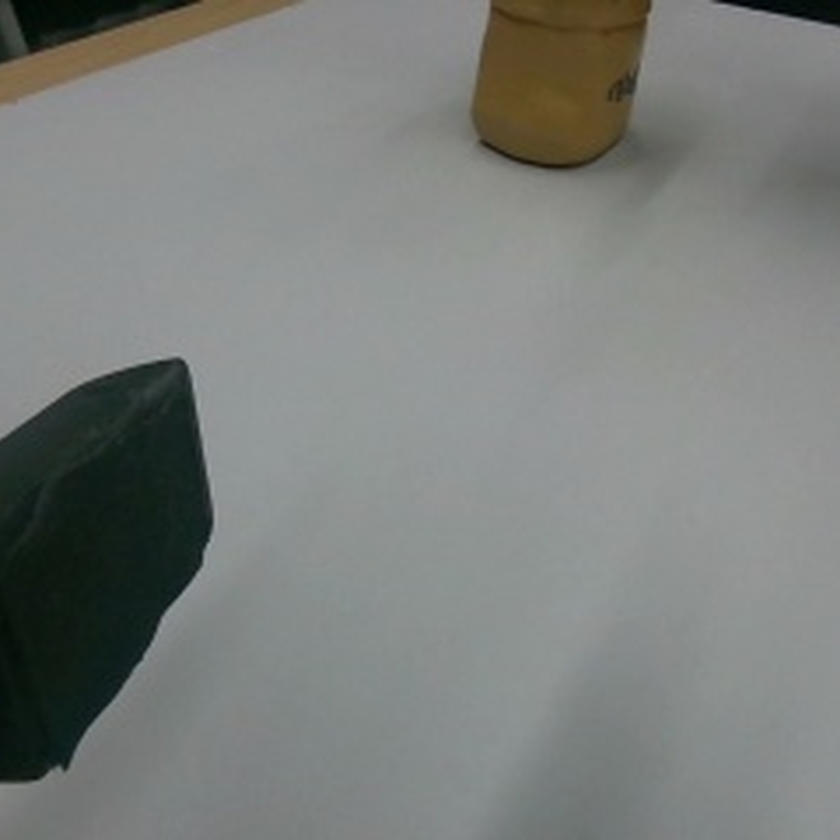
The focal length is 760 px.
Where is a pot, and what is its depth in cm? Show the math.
Position in the image: (558, 82)
Opposite edges: (477, 84), (635, 84)
Span in pixels = 635 - 477 = 158 px
Real span ~ 7.0 cm
Distance from the camera = focal length * real span / span in pixels = 760 * 7.0 / 158 = 33.7 cm
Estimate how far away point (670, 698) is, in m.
0.167
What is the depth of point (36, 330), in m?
0.245
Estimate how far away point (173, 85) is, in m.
0.393
